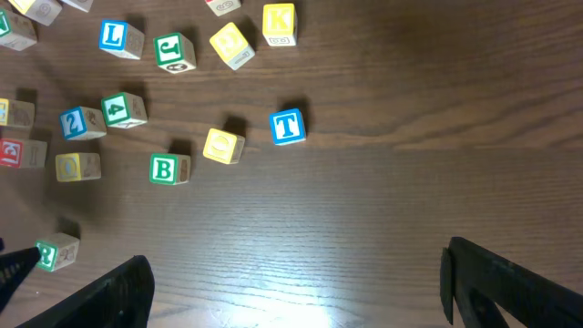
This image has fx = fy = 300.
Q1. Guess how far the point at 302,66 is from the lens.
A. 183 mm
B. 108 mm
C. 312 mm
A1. C

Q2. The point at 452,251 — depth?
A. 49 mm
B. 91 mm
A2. B

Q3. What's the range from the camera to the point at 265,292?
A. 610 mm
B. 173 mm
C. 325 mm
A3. C

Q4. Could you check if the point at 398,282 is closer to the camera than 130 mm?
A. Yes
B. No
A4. B

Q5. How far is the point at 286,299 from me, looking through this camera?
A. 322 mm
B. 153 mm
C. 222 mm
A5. A

